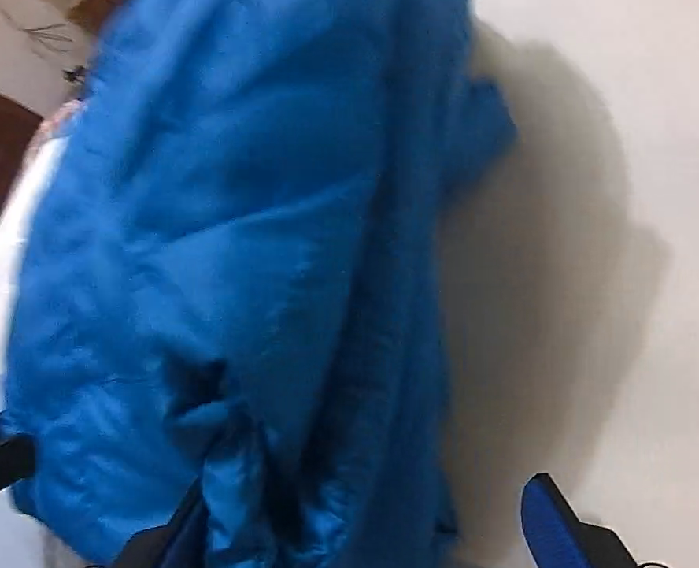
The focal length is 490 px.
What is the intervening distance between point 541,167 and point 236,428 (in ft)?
0.560

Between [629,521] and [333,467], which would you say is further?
[629,521]

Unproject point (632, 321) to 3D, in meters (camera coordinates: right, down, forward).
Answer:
(0.104, 0.011, 0.156)

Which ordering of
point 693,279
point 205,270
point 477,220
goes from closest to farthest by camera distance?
point 205,270 < point 693,279 < point 477,220

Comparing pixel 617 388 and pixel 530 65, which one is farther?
pixel 530 65

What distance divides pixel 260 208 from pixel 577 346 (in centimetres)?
12.4

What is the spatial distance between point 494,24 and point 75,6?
2730mm

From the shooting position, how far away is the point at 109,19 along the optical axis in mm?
2108

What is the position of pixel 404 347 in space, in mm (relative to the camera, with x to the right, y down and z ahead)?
(13, 15, 115)

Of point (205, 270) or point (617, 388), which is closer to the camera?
point (205, 270)

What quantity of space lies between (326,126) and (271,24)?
29 mm

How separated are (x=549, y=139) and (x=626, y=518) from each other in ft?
0.532

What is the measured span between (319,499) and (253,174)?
7.2cm

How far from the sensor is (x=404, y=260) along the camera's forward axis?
0.368ft

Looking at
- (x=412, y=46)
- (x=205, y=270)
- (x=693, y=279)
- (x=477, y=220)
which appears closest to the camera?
(x=205, y=270)

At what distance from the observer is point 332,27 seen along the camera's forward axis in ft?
0.330

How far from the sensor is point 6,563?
305mm

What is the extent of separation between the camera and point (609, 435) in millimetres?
145

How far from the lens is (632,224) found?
0.169 meters

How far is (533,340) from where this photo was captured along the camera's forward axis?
0.170 m

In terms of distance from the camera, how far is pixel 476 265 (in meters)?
0.195

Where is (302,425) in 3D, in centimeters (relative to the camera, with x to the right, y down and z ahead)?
(-1.0, 3.0, 9.9)

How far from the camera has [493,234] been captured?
19.6cm
